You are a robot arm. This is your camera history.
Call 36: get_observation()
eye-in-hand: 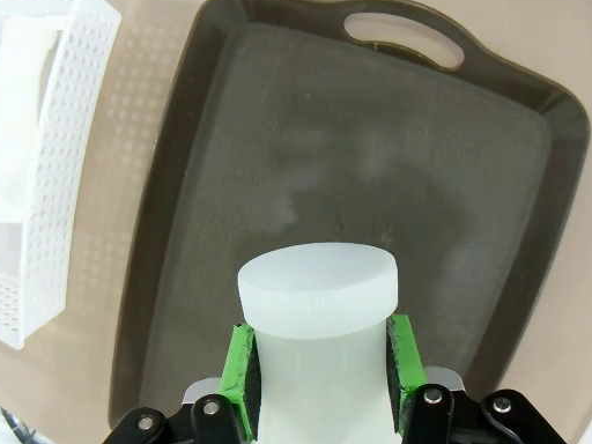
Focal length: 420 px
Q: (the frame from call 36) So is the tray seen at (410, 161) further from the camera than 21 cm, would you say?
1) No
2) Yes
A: 2)
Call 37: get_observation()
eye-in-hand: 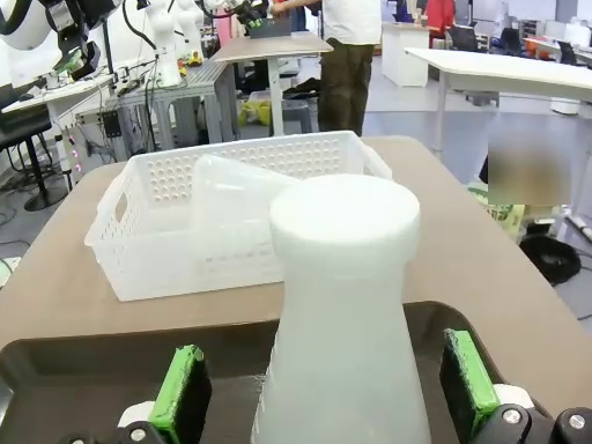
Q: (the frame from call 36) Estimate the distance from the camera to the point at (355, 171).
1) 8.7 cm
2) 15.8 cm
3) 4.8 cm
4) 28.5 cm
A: 4)
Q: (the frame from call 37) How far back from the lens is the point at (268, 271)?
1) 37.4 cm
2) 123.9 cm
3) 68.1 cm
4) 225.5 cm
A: 1)
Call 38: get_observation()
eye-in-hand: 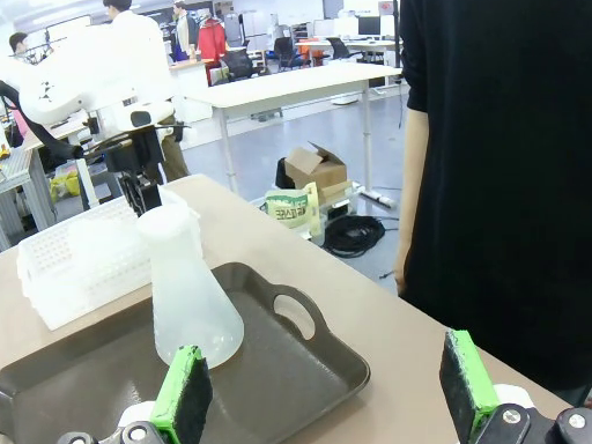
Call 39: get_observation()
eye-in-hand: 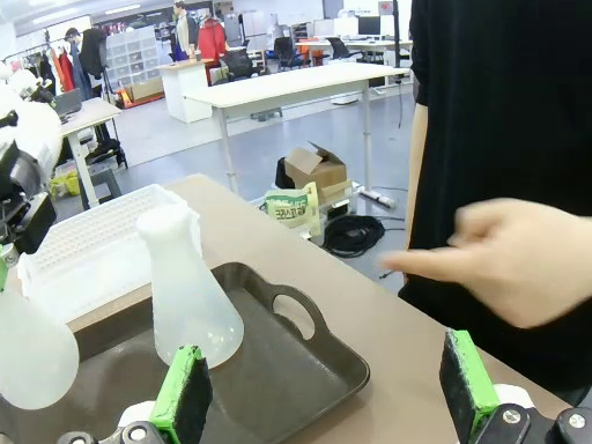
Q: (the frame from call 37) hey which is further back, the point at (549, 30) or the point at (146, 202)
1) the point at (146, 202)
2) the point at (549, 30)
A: 2)
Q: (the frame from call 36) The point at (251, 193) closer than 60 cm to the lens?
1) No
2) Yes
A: 2)
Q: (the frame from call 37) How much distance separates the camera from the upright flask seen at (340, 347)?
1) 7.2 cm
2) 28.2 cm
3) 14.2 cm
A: 3)
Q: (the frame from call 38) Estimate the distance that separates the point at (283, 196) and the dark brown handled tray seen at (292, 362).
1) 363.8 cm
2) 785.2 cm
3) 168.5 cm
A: 3)
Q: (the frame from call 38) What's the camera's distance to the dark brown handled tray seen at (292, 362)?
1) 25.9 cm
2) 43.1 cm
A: 2)
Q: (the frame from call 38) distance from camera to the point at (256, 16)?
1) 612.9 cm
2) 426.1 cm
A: 1)
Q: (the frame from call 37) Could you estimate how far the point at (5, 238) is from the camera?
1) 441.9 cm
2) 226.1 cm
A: 2)
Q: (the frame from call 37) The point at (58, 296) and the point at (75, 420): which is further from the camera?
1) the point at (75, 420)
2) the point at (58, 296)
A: 2)
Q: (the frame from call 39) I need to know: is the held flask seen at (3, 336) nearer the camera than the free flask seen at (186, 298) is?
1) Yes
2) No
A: 1)
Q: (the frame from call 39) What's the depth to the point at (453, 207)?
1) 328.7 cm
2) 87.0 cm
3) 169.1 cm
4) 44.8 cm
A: 4)
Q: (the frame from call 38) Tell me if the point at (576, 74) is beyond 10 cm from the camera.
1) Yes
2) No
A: 1)
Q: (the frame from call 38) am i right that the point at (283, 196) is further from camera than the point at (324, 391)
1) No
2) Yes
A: 2)
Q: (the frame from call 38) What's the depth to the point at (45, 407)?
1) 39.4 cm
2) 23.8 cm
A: 1)
